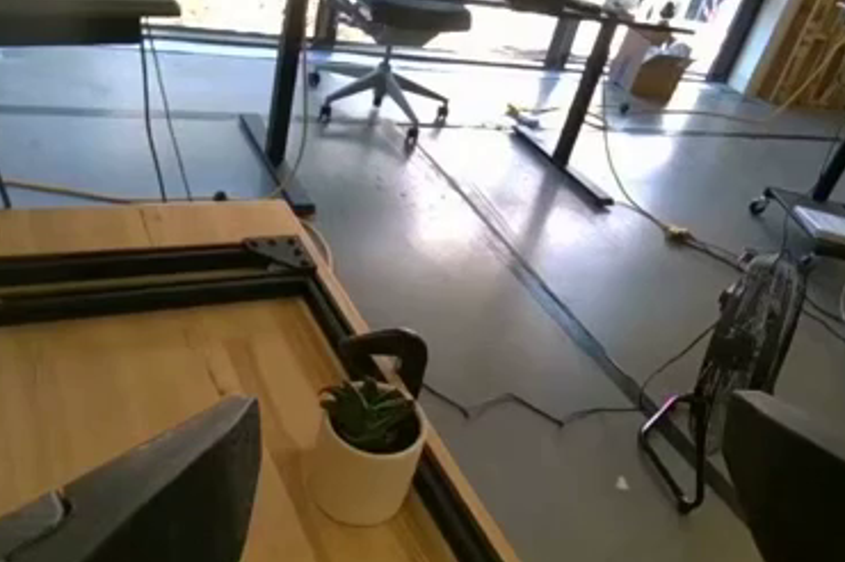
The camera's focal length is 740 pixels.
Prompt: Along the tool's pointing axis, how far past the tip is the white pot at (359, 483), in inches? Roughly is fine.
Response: 13 in.

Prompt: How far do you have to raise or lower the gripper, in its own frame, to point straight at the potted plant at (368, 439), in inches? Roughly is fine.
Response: Go 9 in down.

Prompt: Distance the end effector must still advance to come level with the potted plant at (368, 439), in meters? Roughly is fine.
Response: 0.35 m ahead.

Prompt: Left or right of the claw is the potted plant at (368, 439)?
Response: Easy: left.

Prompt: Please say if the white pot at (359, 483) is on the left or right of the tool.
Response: Left, I think.

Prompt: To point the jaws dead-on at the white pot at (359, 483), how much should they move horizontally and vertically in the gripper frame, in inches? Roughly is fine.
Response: It's 3 in left and 10 in down.

